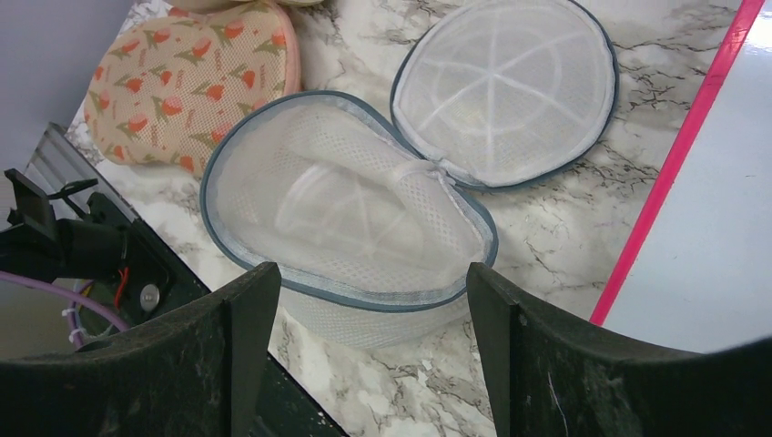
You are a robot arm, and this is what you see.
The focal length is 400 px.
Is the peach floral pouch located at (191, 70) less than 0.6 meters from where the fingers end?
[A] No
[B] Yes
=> B
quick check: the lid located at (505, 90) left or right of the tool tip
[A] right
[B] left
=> A
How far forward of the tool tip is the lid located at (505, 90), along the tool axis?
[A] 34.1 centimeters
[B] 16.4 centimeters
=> B
